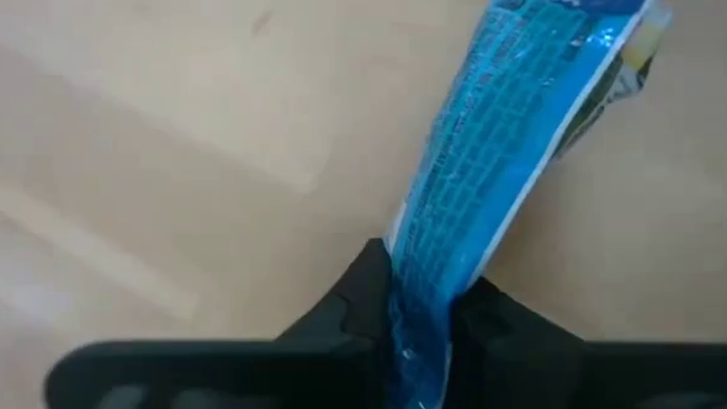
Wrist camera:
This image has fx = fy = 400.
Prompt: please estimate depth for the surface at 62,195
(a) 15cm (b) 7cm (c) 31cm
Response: (a) 15cm

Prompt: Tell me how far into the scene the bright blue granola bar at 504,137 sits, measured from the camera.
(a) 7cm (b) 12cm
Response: (a) 7cm

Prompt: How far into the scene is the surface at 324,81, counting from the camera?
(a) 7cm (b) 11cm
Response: (b) 11cm

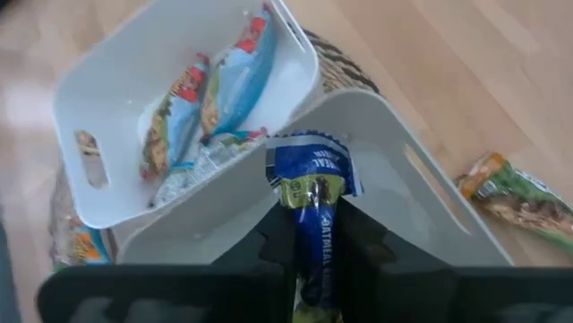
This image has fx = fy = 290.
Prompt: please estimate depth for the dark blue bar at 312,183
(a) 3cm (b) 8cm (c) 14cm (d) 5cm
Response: (b) 8cm

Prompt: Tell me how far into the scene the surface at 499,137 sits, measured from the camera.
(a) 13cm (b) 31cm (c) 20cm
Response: (c) 20cm

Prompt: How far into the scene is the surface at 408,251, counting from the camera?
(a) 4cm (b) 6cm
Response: (b) 6cm

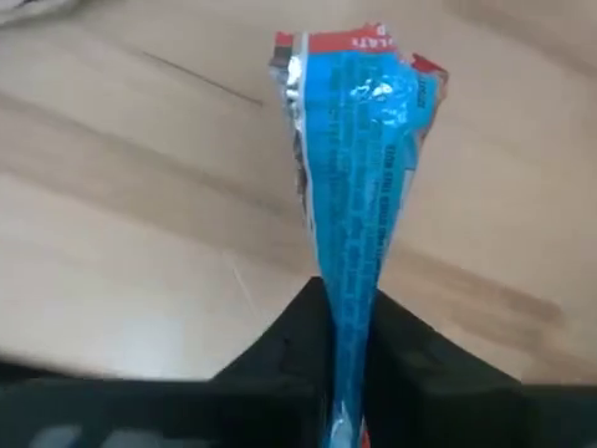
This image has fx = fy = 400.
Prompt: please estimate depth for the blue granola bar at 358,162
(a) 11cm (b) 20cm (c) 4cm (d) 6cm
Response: (d) 6cm

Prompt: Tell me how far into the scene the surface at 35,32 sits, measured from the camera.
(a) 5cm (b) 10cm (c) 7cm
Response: (b) 10cm

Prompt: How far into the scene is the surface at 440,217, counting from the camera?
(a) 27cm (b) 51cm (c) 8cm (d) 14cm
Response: (d) 14cm

